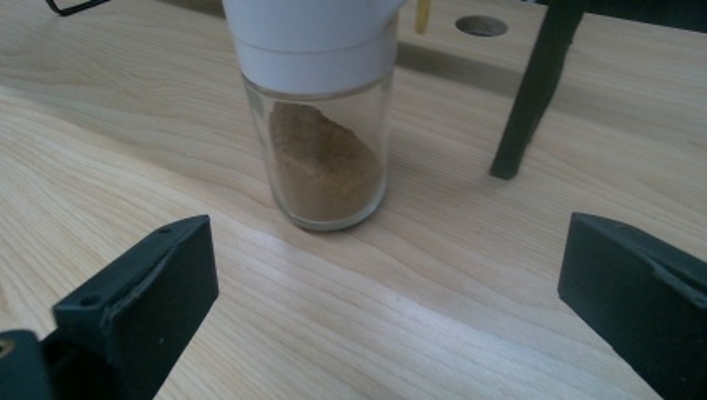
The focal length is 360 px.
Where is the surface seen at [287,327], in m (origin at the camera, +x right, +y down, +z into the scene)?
(-0.028, 0.055, 0.156)

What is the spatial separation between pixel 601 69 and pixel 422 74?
0.150 meters

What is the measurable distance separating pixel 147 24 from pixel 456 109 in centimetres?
31.6

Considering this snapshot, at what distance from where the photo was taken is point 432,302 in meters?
0.163

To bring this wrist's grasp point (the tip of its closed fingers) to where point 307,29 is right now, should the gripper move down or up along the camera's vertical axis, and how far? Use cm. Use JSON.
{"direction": "up", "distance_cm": 6.1}

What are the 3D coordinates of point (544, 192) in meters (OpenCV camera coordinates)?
(0.110, -0.004, 0.207)

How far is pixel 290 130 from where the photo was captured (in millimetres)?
146

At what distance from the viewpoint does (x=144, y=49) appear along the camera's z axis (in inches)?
12.76

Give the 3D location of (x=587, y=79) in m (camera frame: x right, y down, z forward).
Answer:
(0.189, -0.097, 0.289)

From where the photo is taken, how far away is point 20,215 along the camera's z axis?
0.641 ft

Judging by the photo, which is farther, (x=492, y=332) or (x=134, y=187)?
(x=134, y=187)

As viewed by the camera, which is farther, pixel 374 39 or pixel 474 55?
pixel 474 55

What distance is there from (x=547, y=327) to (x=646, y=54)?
0.990 ft

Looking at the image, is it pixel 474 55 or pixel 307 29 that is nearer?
pixel 307 29

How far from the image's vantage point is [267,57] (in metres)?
0.126

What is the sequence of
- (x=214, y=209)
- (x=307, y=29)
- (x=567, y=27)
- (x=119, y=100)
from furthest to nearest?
(x=119, y=100), (x=214, y=209), (x=567, y=27), (x=307, y=29)

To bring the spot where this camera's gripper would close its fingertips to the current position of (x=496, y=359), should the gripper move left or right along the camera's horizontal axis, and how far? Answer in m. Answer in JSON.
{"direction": "right", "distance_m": 0.049}

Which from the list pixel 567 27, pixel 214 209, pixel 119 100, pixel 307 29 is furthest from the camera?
pixel 119 100

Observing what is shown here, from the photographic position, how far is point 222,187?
211 millimetres

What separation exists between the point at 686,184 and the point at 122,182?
33.3cm

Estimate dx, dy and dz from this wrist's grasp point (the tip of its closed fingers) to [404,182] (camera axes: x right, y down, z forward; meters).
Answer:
(0.021, -0.017, 0.100)

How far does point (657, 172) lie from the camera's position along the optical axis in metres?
0.218

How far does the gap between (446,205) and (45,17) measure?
0.438 m

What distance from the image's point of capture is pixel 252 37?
0.401 ft

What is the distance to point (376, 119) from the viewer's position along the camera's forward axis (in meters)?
0.153

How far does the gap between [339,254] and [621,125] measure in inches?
8.58

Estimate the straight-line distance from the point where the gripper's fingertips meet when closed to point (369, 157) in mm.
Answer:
58
